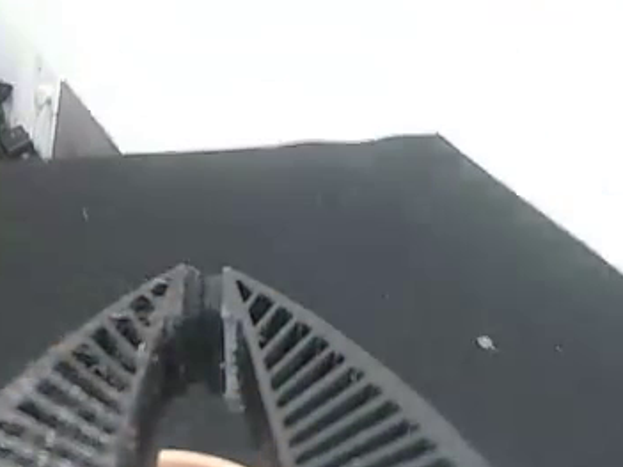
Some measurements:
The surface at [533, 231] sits 48.3 cm from the camera.
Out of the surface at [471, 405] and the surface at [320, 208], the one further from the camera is the surface at [320, 208].
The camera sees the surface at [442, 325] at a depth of 39.0 cm.
